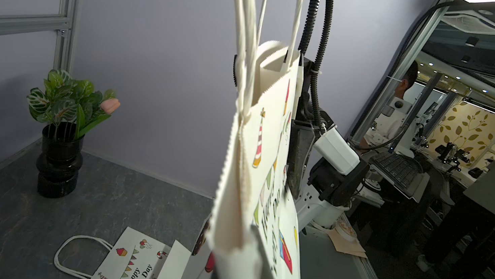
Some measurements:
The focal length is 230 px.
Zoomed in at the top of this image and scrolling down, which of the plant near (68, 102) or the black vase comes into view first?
The plant.
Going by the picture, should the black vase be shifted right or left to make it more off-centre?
Left.
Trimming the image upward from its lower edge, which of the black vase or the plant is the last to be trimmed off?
The plant.
